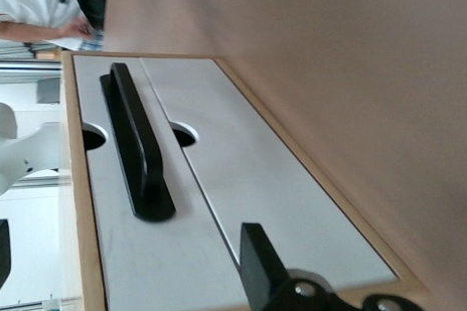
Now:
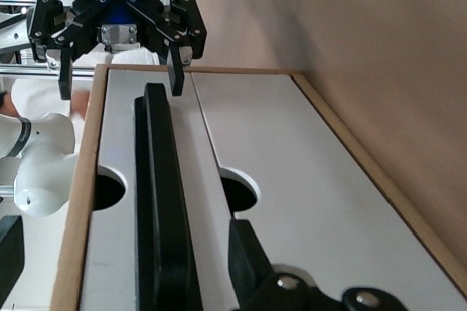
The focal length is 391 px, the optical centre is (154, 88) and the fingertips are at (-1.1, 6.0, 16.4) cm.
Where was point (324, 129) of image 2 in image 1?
[238, 95]
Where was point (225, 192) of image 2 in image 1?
[176, 136]
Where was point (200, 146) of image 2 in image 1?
[154, 108]
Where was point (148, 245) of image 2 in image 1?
[134, 165]
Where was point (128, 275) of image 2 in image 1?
[120, 185]
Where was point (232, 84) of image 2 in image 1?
[171, 64]
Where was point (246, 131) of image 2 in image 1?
[184, 97]
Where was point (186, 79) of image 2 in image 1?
[135, 61]
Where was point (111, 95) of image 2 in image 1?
[80, 74]
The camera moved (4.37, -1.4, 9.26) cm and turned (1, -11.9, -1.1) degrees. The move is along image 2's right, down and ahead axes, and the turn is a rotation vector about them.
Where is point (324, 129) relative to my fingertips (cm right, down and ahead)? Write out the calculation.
In image 1: (238, 95)
Lens distortion: small
With the camera's turn undone = (238, 95) rotated by (-1, 11.9, 1.1) degrees = (328, 105)
Shift in y = 105 − 129 = -24 px
Pixels from centre = 105 − 88 = 17 px
Depth = (focal length × move down − pixels from centre × move ahead) ÷ shift = (391 × (-1.4) − 17 × 9.26) ÷ (-24) = (-547.4 − 157.42) ÷ (-24) = -704.82 ÷ (-24) = 29.4 cm
Right of the camera = (x − centre x) × depth ÷ focal length = (324 − 154) × 29.4 ÷ 391 = 12.8 cm
Down from the camera = (y − centre y) × depth ÷ focal length = (129 − 88) × 29.4 ÷ 391 = 3.1 cm
From the fingertips = (right, down, depth) − fingertips = (12.8, 3.1, 29.4) − (-1.1, 6.0, 16.4) = (13.9, -2.9, 13.0) cm
Between the fingers? no
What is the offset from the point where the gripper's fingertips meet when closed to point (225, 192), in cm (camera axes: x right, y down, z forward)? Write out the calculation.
In image 1: (176, 136)
Lens distortion: small
With the camera's turn undone = (176, 136) rotated by (-1, 11.9, 1.1) degrees = (259, 146)
Shift in y = 146 − 192 = -46 px
Pixels from centre = 146 − 88 = 58 px
Depth = (focal length × move down − pixels from centre × move ahead) ÷ shift = (391 × (-1.4) − 58 × 9.26) ÷ (-46) = (-547.4 − 537.08) ÷ (-46) = -1084.48 ÷ (-46) = 23.6 cm
Right of the camera = (x − centre x) × depth ÷ focal length = (225 − 154) × 23.6 ÷ 391 = 4.3 cm
Down from the camera = (y − centre y) × depth ÷ focal length = (192 − 88) × 23.6 ÷ 391 = 6.3 cm
From the fingertips = (right, down, depth) − fingertips = (4.3, 6.3, 23.6) − (-1.1, 6.0, 16.4) = (5.4, 0.3, 7.2) cm
Between the fingers? no
